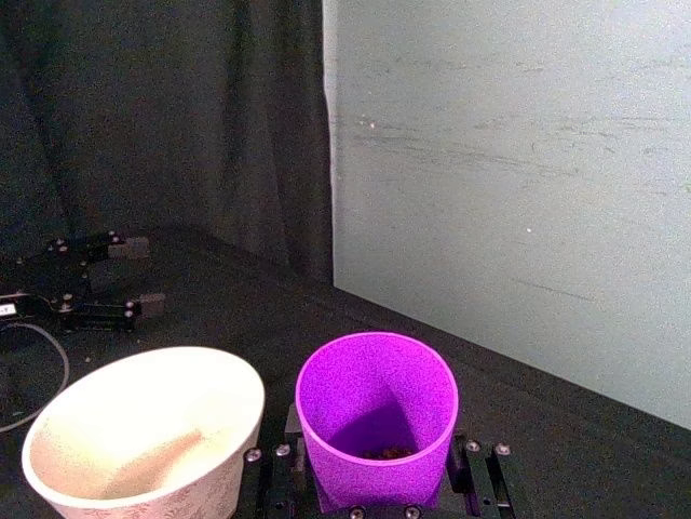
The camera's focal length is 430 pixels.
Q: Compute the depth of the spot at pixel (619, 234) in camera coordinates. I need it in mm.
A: around 599 mm
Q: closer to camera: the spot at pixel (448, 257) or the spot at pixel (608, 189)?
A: the spot at pixel (608, 189)
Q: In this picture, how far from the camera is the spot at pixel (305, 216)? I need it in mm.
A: around 913 mm
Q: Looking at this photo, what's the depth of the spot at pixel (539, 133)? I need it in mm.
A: around 630 mm
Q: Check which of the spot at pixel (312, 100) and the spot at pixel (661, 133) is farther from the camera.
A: the spot at pixel (312, 100)
